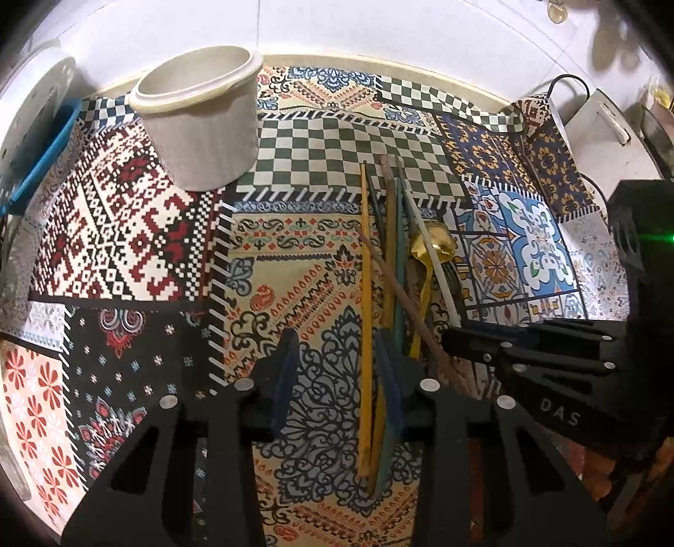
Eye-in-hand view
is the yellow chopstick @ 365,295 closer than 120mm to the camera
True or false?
False.

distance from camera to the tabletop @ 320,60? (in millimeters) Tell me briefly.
Somewhere near 234mm.

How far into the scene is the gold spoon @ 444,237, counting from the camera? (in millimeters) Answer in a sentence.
It's roughly 181mm from the lens.

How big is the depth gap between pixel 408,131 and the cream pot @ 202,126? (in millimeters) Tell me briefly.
by 130mm

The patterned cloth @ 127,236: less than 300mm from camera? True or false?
True.

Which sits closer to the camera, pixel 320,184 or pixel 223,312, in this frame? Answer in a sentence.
It's pixel 223,312.

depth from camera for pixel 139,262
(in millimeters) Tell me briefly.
Around 148mm.

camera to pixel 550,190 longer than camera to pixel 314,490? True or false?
True.

